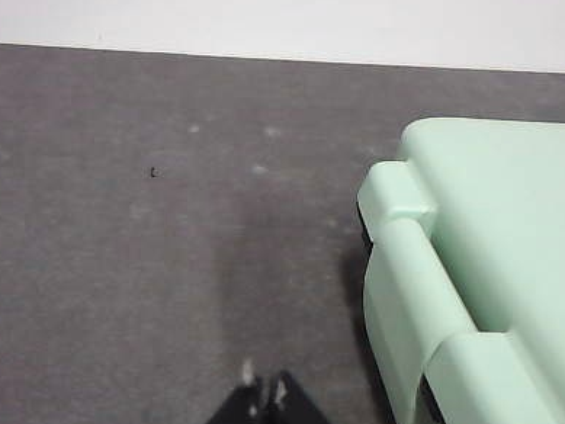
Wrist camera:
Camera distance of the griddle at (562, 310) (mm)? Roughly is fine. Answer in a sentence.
The camera is 209 millimeters from the griddle at (562, 310).
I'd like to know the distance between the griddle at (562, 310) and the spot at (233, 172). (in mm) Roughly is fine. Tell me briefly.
About 288 millimeters, straight-line.
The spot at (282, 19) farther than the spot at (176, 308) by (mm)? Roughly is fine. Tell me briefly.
Just about 356 millimeters.
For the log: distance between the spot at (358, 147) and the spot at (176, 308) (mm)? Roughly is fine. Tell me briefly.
About 247 millimeters.
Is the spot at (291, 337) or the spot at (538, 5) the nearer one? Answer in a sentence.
The spot at (291, 337) is nearer.
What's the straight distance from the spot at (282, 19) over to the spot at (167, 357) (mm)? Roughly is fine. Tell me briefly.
~470 millimeters
